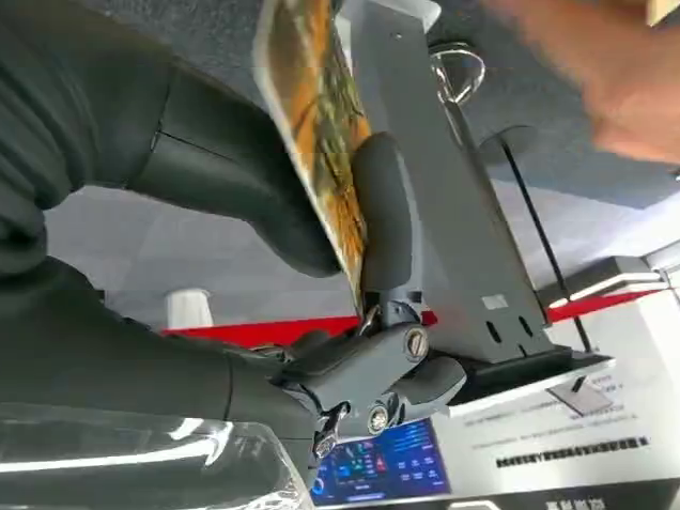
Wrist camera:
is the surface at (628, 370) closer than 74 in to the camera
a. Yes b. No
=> b
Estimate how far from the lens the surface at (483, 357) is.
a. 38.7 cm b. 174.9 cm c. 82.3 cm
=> c
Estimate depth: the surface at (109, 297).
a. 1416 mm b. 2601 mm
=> b
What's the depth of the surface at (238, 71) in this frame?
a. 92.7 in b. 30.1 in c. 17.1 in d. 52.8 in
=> d
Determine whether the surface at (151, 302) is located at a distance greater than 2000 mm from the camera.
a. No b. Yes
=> b
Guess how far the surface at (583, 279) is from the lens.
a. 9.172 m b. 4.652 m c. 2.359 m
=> b
